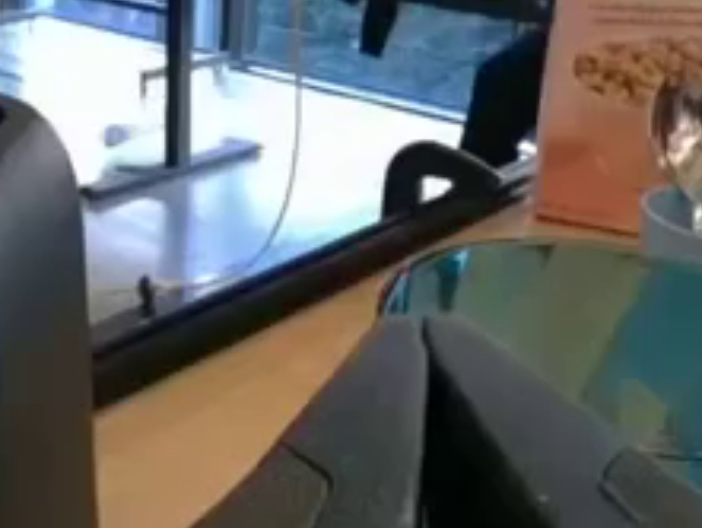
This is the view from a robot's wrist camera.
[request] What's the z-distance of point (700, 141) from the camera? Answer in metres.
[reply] 0.459m
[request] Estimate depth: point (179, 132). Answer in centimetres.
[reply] 320.6cm
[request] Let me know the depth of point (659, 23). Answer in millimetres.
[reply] 593mm
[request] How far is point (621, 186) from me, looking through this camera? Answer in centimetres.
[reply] 62.9cm
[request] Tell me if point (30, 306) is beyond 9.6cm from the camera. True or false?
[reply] True
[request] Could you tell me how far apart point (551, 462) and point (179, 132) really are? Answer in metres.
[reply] 3.211m
